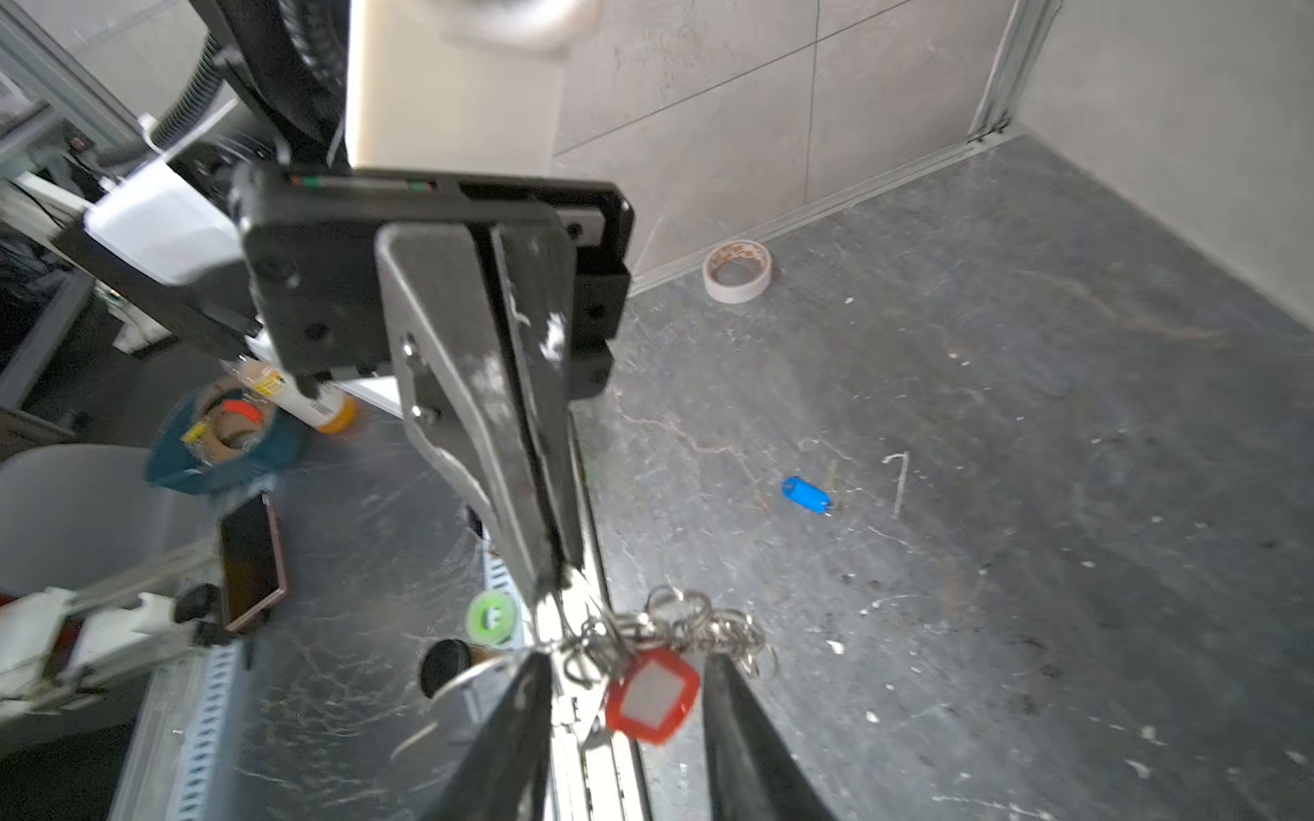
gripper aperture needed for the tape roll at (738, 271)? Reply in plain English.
A gripper closing on the tape roll at (738, 271) needs an opening of about 0.100 m.
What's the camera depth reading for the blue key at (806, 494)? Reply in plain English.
The depth of the blue key at (806, 494) is 0.472 m.
